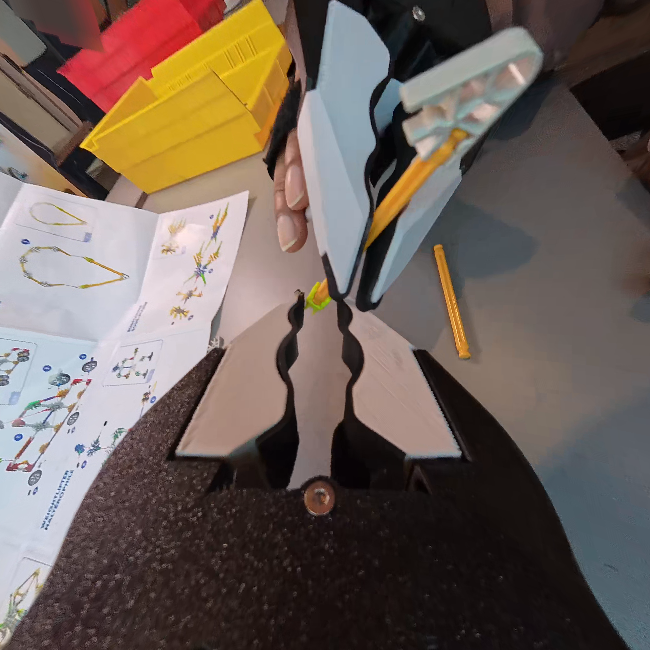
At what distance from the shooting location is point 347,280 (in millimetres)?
89

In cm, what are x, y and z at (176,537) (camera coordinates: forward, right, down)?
(4.7, -2.5, 3.6)

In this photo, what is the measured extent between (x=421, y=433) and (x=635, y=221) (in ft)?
0.655

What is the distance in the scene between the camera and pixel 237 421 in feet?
0.232

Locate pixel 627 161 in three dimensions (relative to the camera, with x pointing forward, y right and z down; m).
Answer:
(0.185, 0.205, -0.111)

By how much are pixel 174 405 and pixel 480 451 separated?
0.079 meters

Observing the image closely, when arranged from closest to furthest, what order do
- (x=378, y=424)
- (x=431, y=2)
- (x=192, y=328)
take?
(x=378, y=424) < (x=431, y=2) < (x=192, y=328)

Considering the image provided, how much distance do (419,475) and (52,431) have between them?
1.271 ft

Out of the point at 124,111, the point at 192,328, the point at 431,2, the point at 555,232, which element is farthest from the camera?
the point at 124,111

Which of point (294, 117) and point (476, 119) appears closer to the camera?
point (476, 119)

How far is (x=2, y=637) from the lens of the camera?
19.6 cm

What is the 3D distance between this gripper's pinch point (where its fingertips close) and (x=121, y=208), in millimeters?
376

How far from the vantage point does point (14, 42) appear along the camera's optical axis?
2.873m

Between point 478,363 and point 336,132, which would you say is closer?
point 336,132

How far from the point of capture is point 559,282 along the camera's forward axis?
0.522 ft

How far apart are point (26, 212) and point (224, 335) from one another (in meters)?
0.304

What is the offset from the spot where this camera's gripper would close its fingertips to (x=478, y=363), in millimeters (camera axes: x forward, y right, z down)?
(4, 88, 37)

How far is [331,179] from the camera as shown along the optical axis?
3.45 inches

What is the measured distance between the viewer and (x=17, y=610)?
0.201 metres

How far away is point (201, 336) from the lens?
26.3 cm

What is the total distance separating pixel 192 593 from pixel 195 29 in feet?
2.379

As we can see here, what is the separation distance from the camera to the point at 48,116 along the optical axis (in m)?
3.369

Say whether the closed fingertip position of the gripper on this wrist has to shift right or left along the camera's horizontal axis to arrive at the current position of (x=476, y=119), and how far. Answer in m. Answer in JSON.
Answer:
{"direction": "right", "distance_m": 0.032}

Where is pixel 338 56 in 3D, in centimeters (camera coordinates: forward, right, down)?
(9.2, 0.4, -9.1)

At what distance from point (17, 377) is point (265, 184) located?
1.135ft

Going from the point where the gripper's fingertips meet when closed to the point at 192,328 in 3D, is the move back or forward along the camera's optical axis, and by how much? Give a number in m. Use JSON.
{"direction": "forward", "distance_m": 0.121}

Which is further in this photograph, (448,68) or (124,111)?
(124,111)
